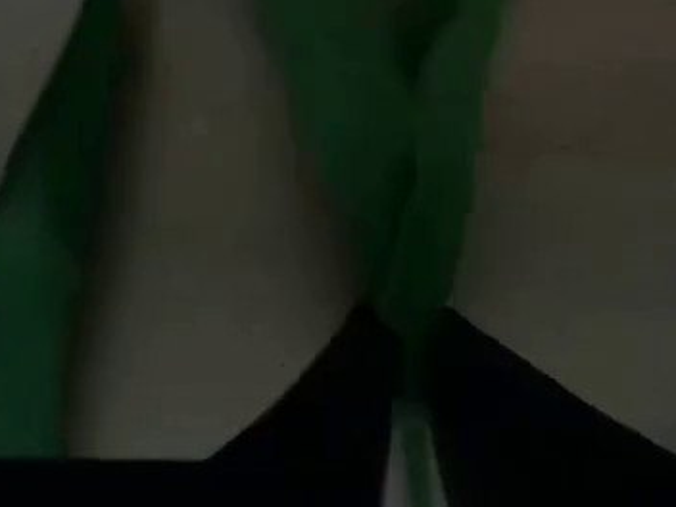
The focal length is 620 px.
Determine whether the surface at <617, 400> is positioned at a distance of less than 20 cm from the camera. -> yes
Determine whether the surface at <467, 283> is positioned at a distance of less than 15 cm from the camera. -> yes
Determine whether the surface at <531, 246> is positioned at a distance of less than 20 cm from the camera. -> yes
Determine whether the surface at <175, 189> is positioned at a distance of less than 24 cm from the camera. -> yes
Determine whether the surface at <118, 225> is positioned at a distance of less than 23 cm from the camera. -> yes
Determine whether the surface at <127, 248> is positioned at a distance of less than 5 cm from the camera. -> no
